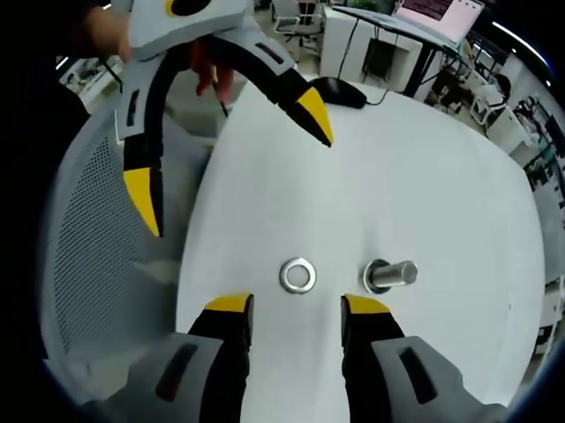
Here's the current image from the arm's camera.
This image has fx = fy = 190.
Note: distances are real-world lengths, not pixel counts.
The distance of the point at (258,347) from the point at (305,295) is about 7.3 cm.
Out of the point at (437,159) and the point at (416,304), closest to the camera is the point at (416,304).
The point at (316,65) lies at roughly 168.6 cm from the camera.
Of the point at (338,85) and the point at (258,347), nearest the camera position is the point at (258,347).
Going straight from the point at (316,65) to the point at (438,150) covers 220.7 cm.
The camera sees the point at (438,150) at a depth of 24.7 cm.
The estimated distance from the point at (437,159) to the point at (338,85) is 21.4 cm.
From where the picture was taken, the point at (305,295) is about 17.0 cm away.
